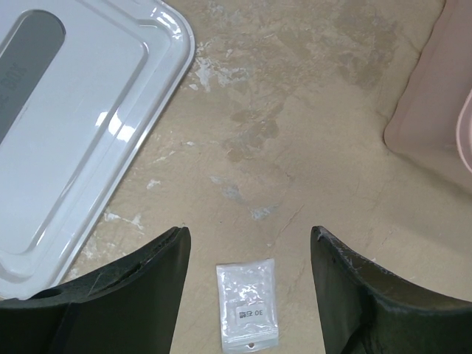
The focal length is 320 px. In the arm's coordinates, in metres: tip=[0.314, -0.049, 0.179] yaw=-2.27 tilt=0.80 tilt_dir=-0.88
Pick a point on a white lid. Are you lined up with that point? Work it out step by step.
White lid: pixel (23, 219)
Going straight down, the gripper lands at: (225, 197)
Offset right in the picture: about -0.174 m
Offset up in the picture: about -0.017 m
Picture right, in the arm's axes = (cos(yaw), sin(yaw)) = (cos(-2.27), sin(-2.27)) = (-0.644, -0.765)
Picture up, in the arm's axes = (-sin(yaw), cos(yaw)) = (0.765, -0.644)
Move = offset right * picture right + offset up * picture up = -0.174 * (-0.644, -0.765) + (-0.017) * (0.765, -0.644) = (0.099, 0.144) m
Target = tip + move = (0.314, -0.049) + (0.099, 0.144) = (0.413, 0.095) m
Distance to move = sqrt(0.099^2 + 0.144^2) = 0.175 m
Lined up (within 0.02 m)? 0.175 >= 0.02, so no
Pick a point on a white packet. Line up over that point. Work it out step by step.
White packet: pixel (248, 318)
Going straight down, the gripper lands at: (225, 197)
Offset right in the picture: about 0.023 m
Offset up in the picture: about -0.126 m
Picture right, in the arm's axes = (cos(yaw), sin(yaw)) = (cos(-2.27), sin(-2.27)) = (-0.644, -0.765)
Picture up, in the arm's axes = (-sin(yaw), cos(yaw)) = (0.765, -0.644)
Move = offset right * picture right + offset up * picture up = 0.023 * (-0.644, -0.765) + (-0.126) * (0.765, -0.644) = (-0.111, 0.064) m
Target = tip + move = (0.314, -0.049) + (-0.111, 0.064) = (0.203, 0.015) m
Distance to move = sqrt((-0.111)^2 + 0.064^2) = 0.128 m
Already lined up (within 0.02 m)? 0.128 >= 0.02, so no
